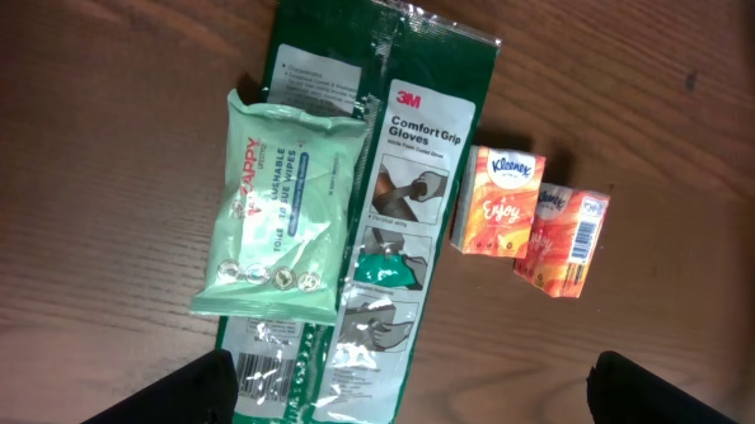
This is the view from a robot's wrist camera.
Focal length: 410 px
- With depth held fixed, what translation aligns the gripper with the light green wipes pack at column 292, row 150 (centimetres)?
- left 6.4cm / up 1.2cm
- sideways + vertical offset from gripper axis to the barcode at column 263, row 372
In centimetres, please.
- left 9.7cm / down 13.3cm
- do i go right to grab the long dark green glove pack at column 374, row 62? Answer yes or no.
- no
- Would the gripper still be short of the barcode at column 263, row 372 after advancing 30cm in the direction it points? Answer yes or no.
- no
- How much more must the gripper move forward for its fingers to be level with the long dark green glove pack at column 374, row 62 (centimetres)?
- 19.8cm
